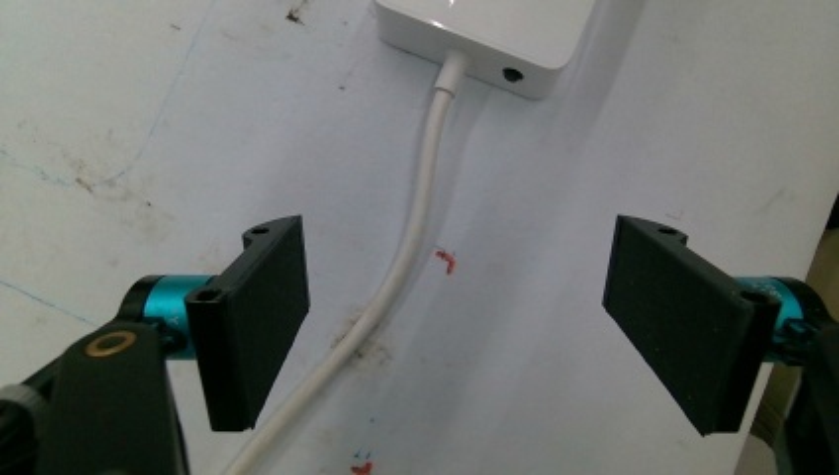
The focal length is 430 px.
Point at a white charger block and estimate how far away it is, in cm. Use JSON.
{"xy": [517, 34], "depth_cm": 16.9}
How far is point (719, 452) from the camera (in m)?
0.180
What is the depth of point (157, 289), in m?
0.081
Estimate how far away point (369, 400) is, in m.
0.188
